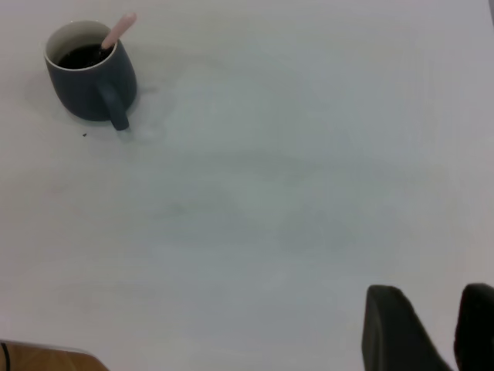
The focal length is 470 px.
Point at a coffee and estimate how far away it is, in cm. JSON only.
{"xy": [88, 56], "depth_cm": 56.7}
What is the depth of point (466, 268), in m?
0.50
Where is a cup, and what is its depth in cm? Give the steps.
Position in the image: (98, 92)
Endpoints: (56, 92), (130, 62)
Span in pixels = sqrt((130 - 56)**2 + (92 - 62)**2) = 80 px
Actual span ~ 9.3 cm
Distance from the camera = focal length * actual span / span in pixels = 470 * 9.3 / 80 = 54.6 cm
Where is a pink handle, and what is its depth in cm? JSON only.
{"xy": [117, 34], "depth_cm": 53.1}
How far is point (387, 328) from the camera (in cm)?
10.0
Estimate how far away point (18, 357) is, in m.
0.45
